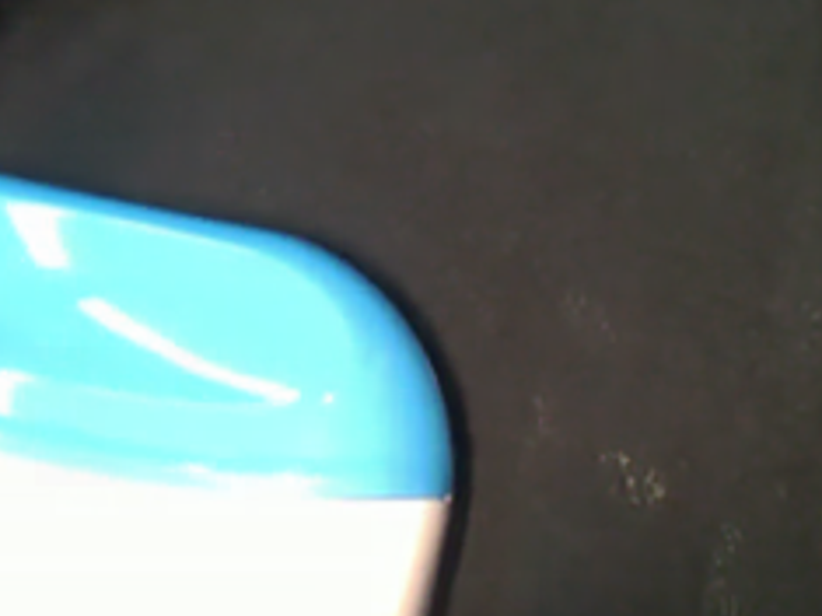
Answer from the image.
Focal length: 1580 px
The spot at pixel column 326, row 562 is 2 cm above the table.
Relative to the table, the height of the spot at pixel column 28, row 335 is 2 cm.
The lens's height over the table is 29 cm.
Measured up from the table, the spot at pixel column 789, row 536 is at 0 cm.
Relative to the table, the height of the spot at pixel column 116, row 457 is 2 cm.
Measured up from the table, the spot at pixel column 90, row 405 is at 2 cm.
